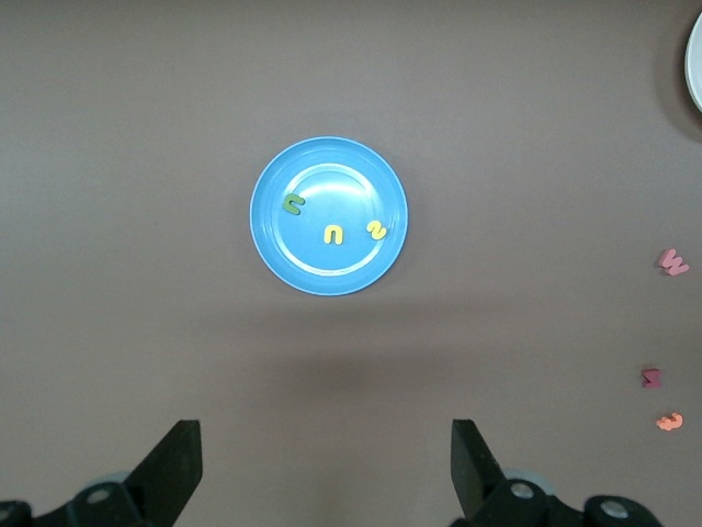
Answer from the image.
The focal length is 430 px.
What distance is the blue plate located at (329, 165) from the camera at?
54.1 cm.
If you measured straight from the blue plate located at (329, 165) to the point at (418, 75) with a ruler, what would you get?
15.8 cm.
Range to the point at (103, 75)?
53.8 cm.
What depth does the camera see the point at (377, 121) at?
53.9 cm.
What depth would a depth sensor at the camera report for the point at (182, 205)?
55.6 cm.
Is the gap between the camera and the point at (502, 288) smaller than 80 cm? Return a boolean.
True
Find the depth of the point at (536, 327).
56.7 cm.
